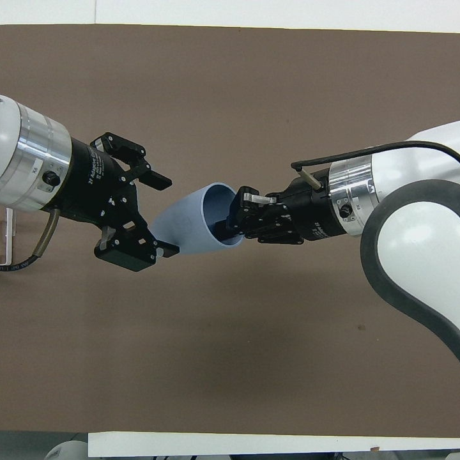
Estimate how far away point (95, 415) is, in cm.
81.2
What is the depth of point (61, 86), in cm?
87.6
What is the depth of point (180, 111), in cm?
87.7
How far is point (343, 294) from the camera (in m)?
0.843
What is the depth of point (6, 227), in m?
0.844
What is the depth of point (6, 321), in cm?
83.0
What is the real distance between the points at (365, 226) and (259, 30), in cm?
68.6
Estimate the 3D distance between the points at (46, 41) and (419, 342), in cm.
95.5
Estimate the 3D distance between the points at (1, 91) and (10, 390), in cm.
58.4
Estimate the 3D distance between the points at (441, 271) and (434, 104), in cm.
68.1
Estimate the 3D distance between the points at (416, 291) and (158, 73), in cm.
76.3
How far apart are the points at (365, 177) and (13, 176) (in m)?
0.303
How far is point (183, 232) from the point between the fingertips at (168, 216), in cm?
4.7
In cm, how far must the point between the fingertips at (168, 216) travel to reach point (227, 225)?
7.4
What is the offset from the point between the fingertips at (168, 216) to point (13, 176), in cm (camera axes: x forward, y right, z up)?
-19.5, -7.1, 2.6
